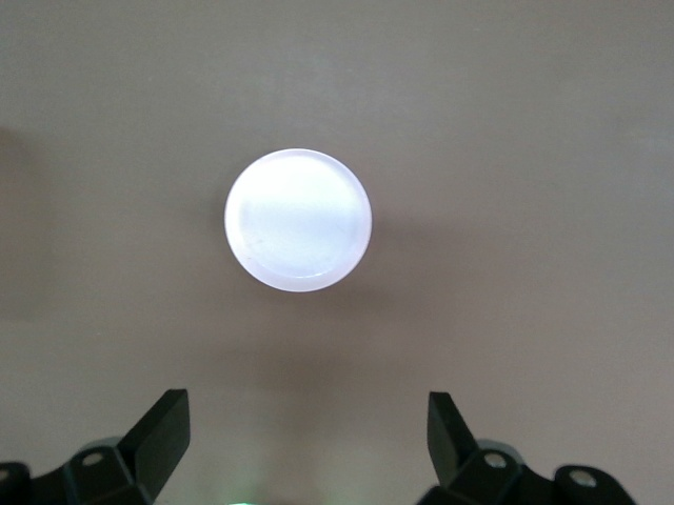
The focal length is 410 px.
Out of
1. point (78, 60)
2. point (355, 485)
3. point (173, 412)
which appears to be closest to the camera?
point (173, 412)

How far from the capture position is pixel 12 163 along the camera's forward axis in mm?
507

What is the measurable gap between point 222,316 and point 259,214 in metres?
0.155

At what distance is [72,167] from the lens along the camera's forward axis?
0.511 m

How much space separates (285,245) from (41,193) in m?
0.319

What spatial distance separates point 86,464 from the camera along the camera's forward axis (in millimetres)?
104

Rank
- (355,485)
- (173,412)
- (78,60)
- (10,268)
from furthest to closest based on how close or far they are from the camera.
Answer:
(355,485)
(10,268)
(78,60)
(173,412)

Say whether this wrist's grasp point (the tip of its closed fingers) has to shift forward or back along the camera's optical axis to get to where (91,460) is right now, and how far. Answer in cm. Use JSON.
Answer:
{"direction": "back", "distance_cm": 5.7}

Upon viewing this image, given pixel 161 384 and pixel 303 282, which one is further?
pixel 161 384

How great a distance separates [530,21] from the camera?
0.487 meters

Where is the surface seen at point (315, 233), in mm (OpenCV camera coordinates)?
(-32, -28, 538)

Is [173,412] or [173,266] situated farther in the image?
[173,266]

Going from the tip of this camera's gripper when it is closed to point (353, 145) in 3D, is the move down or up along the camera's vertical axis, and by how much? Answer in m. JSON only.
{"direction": "up", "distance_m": 0.197}

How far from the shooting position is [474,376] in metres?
0.605

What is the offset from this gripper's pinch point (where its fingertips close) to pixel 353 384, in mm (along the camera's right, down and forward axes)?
(31, 133, 438)

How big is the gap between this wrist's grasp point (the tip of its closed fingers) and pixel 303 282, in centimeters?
38.9

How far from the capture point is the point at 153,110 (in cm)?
49.7

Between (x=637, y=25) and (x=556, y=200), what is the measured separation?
0.224 metres

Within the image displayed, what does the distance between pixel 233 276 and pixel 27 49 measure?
0.358 m

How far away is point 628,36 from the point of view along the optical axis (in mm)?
495

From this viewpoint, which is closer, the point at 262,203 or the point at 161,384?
the point at 262,203

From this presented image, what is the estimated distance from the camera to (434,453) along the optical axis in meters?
0.136

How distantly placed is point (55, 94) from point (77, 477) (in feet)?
1.770

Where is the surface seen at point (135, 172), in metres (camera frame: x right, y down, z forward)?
(-0.260, -0.105, 0.515)

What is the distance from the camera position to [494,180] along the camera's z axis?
0.534 metres

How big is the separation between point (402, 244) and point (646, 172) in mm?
337

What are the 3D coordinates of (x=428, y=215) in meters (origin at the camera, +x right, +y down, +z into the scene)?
(0.118, -0.052, 0.542)
